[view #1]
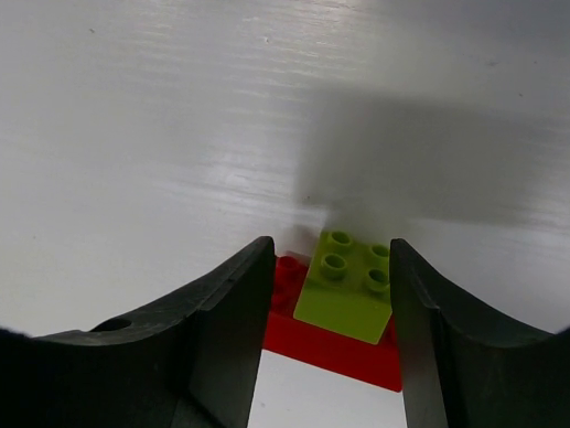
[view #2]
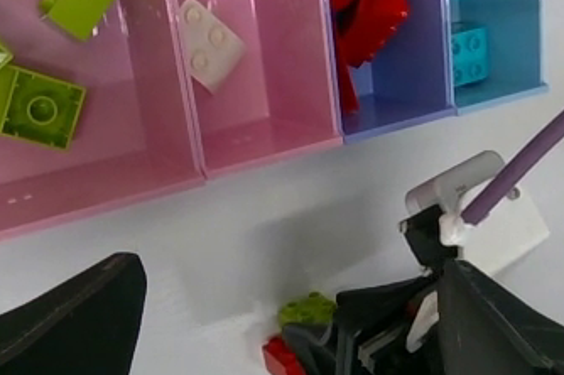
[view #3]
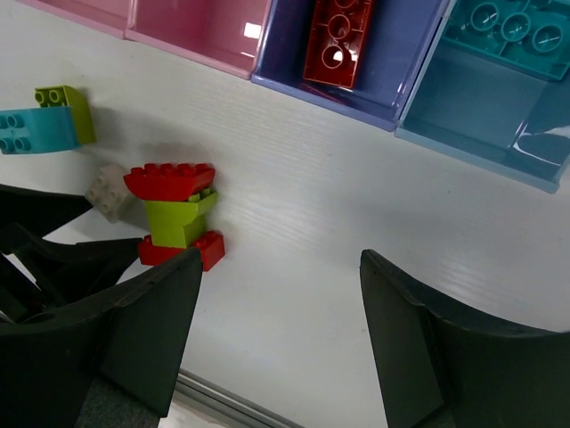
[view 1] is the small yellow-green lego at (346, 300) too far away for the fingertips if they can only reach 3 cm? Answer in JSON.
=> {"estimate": false}
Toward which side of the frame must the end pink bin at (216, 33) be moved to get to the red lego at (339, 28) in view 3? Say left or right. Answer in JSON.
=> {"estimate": "right"}
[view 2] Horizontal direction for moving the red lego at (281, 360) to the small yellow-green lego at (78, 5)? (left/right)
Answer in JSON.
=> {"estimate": "left"}
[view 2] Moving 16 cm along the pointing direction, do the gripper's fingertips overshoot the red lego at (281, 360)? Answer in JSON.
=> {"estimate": true}
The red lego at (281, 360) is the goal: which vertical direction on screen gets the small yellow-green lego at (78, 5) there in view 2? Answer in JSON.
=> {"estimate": "down"}
